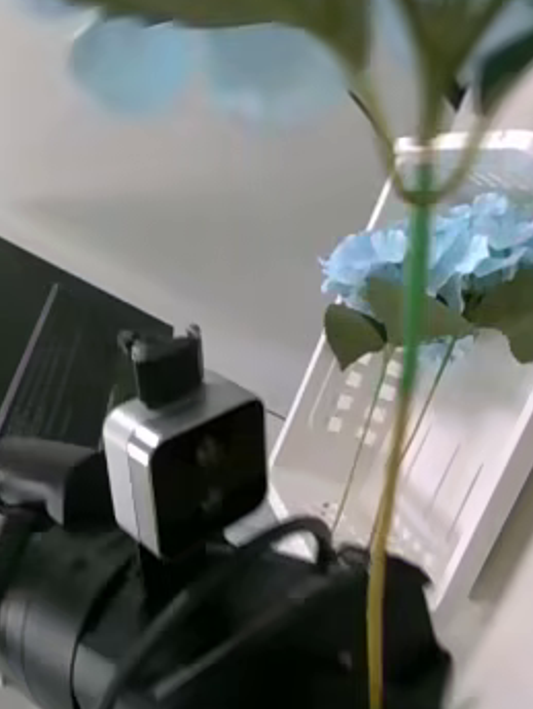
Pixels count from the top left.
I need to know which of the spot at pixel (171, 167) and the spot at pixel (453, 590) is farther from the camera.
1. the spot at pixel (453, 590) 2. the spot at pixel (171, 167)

2. the spot at pixel (171, 167)

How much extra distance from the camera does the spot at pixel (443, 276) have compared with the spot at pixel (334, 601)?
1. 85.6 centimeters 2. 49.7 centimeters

2. 49.7 centimeters

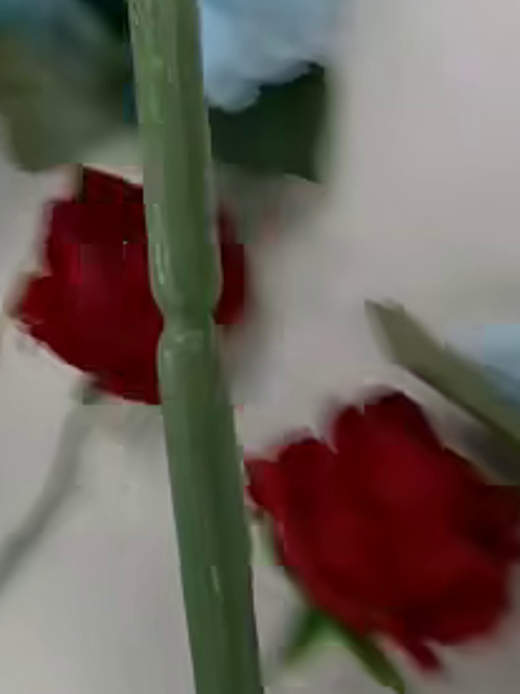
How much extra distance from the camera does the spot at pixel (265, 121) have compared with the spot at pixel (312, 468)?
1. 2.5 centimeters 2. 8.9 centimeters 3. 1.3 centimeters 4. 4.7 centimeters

2. 8.9 centimeters

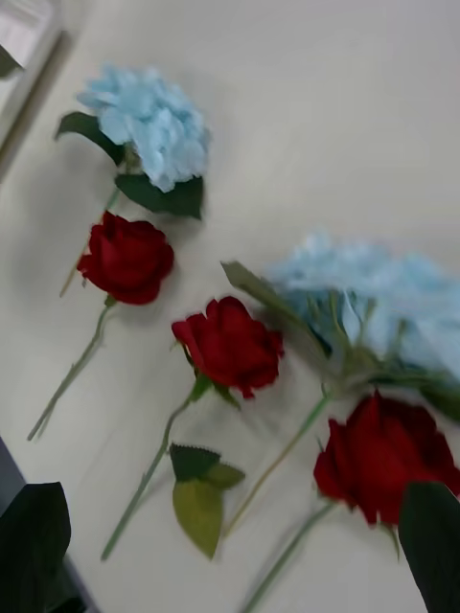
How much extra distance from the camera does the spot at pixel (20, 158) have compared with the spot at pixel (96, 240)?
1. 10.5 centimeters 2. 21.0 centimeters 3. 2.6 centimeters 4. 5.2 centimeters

2. 21.0 centimeters

